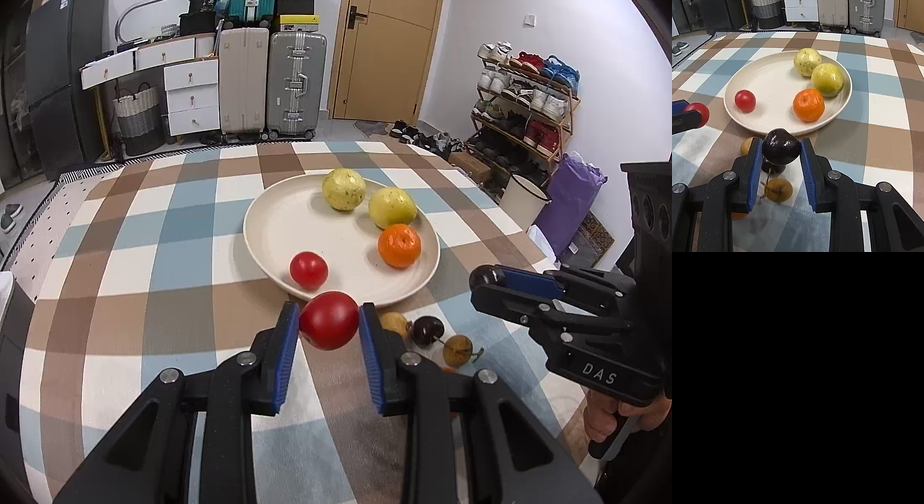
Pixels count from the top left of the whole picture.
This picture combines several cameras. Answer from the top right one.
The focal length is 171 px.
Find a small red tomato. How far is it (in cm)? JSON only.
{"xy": [745, 100], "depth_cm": 26.1}
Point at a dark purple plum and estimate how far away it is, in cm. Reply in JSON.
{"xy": [780, 150], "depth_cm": 11.9}
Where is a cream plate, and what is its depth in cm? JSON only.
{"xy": [767, 82], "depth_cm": 33.1}
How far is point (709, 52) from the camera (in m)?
0.51
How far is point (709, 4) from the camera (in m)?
2.01
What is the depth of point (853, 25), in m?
1.54
